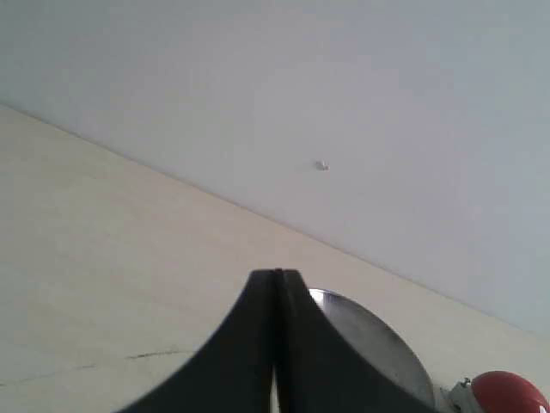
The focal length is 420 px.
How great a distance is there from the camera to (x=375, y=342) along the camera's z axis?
0.539 metres

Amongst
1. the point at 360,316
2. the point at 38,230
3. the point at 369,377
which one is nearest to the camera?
the point at 369,377

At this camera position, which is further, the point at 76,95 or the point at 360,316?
the point at 76,95

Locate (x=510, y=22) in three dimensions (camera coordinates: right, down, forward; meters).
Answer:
(0.323, -0.224, 0.583)

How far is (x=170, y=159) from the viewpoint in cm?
66.8

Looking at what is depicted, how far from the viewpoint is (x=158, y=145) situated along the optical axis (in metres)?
0.659

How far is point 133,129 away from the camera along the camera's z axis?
64.8 cm

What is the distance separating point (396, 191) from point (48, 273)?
509 millimetres

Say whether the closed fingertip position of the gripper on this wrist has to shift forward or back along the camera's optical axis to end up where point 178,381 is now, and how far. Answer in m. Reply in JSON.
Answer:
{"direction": "back", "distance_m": 0.054}

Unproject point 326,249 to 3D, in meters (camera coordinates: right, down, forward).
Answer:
(0.092, 0.106, 0.721)

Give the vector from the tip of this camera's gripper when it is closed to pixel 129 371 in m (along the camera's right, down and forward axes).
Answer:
(-0.119, 0.118, 0.228)

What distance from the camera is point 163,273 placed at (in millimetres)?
472

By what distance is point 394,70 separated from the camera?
610 millimetres

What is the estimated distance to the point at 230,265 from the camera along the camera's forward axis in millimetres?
544

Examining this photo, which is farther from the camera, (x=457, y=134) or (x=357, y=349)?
(x=457, y=134)

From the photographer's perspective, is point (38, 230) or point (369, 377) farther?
point (38, 230)

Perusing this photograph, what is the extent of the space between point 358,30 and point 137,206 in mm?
384

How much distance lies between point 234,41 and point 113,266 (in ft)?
1.119

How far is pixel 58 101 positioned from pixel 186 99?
18.9cm

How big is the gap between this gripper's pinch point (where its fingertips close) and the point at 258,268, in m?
0.456

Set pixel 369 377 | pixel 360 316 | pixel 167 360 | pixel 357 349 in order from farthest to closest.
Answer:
pixel 360 316 > pixel 357 349 > pixel 167 360 > pixel 369 377

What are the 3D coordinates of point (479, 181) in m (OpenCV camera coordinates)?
(0.331, -0.008, 0.682)

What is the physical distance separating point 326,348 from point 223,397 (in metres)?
0.024

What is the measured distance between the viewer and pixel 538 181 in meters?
0.682

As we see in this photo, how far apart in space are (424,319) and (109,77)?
59.7cm

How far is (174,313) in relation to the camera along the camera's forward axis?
1.394 feet

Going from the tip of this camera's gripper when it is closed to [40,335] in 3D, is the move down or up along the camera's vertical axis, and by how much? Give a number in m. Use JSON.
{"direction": "down", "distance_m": 0.086}
